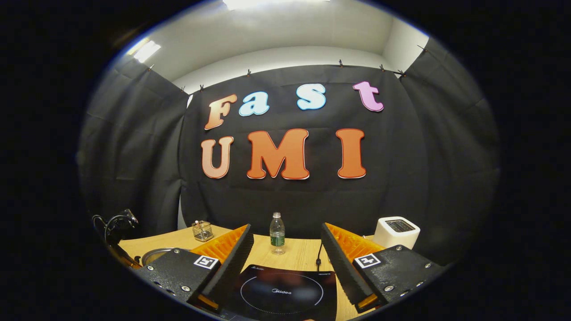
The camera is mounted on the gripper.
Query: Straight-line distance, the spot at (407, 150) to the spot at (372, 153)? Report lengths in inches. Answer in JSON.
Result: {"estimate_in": 10.4}
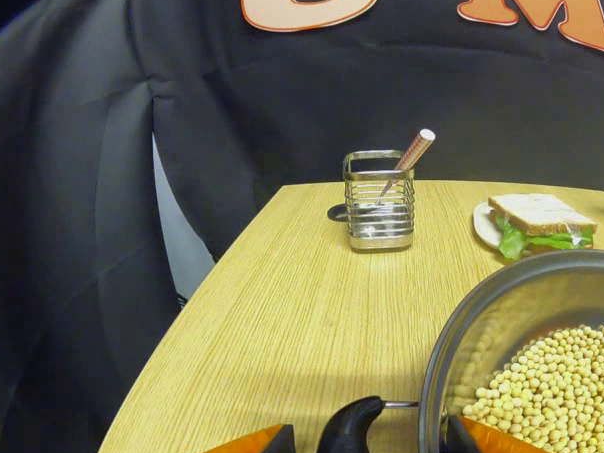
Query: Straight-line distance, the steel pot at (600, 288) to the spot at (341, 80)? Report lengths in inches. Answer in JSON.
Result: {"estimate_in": 23.8}
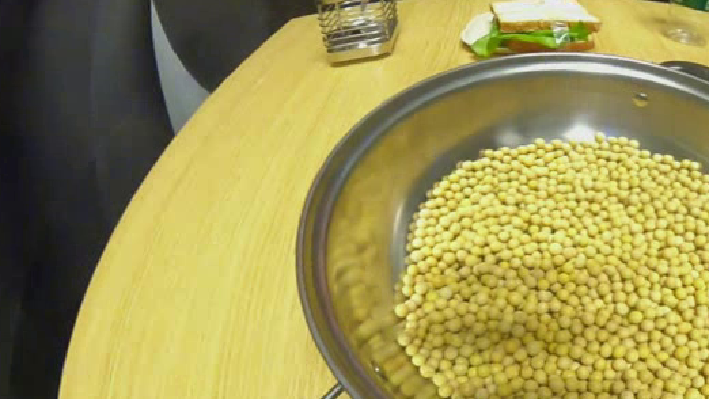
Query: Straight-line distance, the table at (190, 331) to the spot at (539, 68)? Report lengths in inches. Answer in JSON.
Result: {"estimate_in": 11.4}
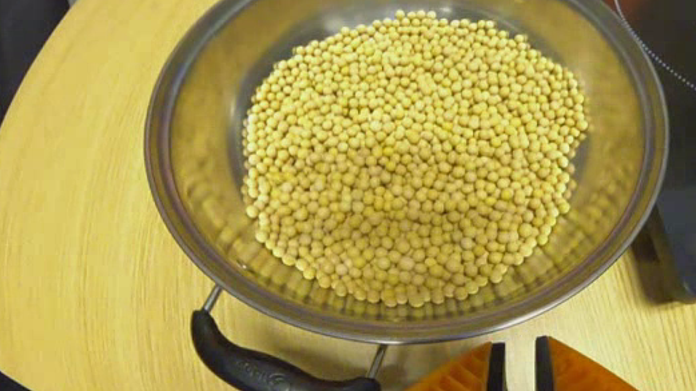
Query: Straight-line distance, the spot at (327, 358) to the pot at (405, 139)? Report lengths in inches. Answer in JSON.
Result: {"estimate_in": 5.6}
